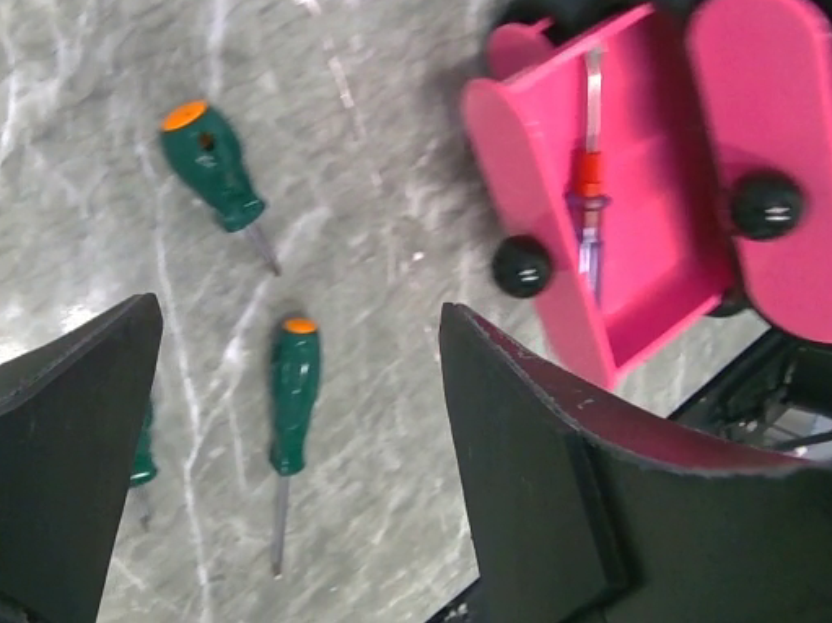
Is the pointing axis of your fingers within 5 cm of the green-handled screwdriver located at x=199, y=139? No
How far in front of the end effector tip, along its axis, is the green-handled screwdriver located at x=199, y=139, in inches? 5.0 in
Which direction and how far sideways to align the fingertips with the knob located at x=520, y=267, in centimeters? 9.5 cm right
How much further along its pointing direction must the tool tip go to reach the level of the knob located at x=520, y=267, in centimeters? 9.7 cm
